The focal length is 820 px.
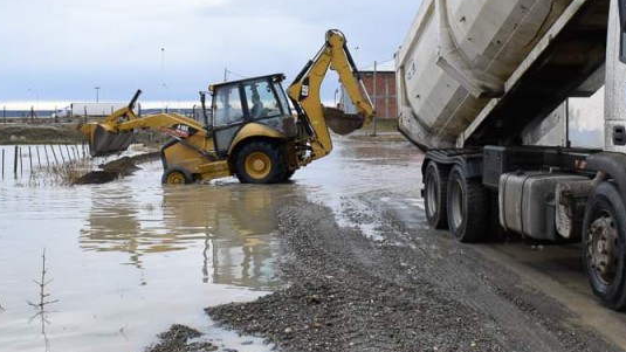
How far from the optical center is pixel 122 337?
21.0 ft

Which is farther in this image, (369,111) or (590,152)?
(369,111)

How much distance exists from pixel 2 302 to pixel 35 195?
460 inches

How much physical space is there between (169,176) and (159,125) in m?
1.31

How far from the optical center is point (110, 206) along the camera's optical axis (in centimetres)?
1623

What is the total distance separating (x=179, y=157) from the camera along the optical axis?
21.0 meters

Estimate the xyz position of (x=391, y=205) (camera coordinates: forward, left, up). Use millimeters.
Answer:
(15286, -1459, -544)

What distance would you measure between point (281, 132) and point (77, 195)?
500cm

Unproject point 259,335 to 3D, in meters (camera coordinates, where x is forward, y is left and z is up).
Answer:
(6.20, 0.40, -1.20)

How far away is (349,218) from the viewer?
13.3 metres

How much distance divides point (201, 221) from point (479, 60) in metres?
5.78

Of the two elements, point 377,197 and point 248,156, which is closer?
point 377,197

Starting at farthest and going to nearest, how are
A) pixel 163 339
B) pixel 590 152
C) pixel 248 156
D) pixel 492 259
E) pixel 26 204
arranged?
pixel 248 156 → pixel 26 204 → pixel 492 259 → pixel 590 152 → pixel 163 339

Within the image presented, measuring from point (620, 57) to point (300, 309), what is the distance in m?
3.35

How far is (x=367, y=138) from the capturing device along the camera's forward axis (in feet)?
153

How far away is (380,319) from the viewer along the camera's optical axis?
251 inches

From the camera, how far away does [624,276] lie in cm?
631

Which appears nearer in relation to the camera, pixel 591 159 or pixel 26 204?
pixel 591 159

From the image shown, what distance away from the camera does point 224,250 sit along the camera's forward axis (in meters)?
10.5

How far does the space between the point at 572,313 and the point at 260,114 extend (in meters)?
14.4

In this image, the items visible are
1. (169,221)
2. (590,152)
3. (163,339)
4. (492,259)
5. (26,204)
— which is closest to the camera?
(163,339)

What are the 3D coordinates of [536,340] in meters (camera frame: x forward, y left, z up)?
(5.79, -1.58, -1.16)

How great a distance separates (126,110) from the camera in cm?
2220
